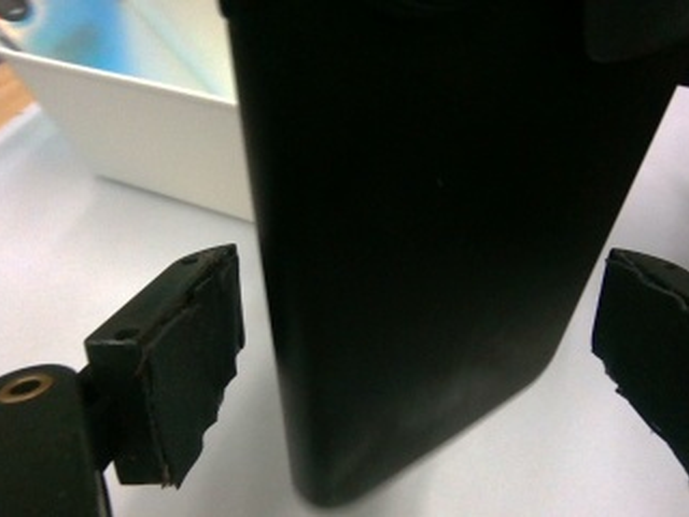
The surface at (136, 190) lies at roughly 0.308 m from the camera.
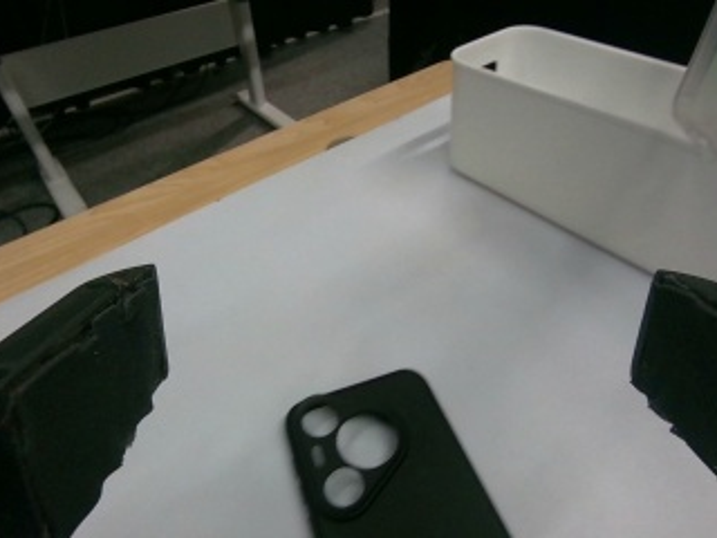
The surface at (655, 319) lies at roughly 0.086 m from the camera.
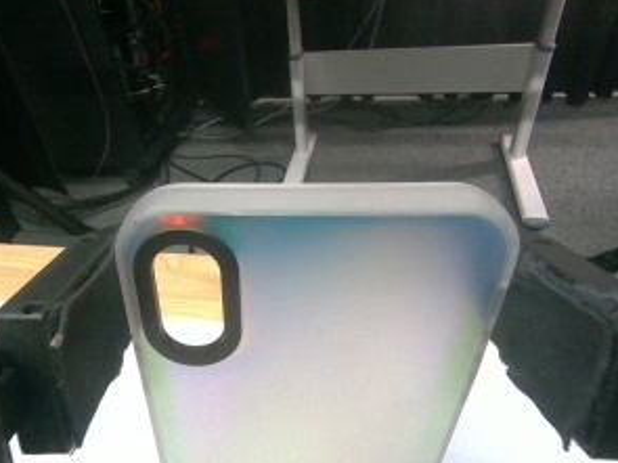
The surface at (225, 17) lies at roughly 1.470 m from the camera.
